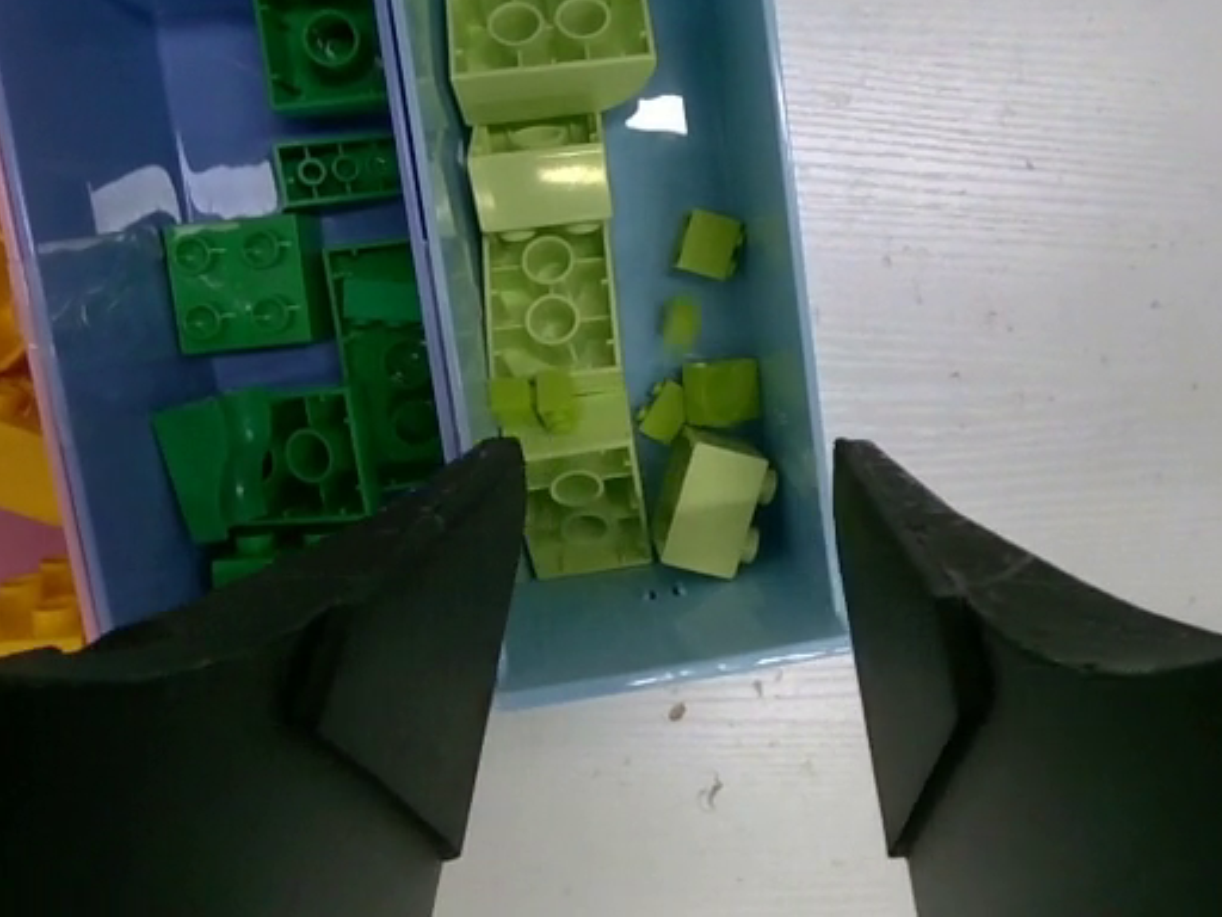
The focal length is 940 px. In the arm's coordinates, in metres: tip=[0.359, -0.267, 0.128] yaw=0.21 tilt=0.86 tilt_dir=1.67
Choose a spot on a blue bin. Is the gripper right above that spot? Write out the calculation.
Blue bin: at (698, 142)
Where the gripper would land: (640, 403)
Offset right in the picture: about 0.016 m
Offset up in the picture: about 0.069 m
Picture right, in the arm's axes = (cos(yaw), sin(yaw)) = (cos(0.21), sin(0.21)) = (0.978, 0.208)
Picture up, in the arm's axes = (-sin(yaw), cos(yaw)) = (-0.208, 0.978)
Move = offset right * picture right + offset up * picture up = 0.016 * (0.978, 0.208) + 0.069 * (-0.208, 0.978) = (0.001, 0.071) m
New position = tip + move = (0.359, -0.267) + (0.001, 0.071) = (0.360, -0.196) m
Distance to move = sqrt(0.001^2 + 0.071^2) = 0.071 m
Lined up (within 0.02 m)? 0.071 >= 0.02, so no
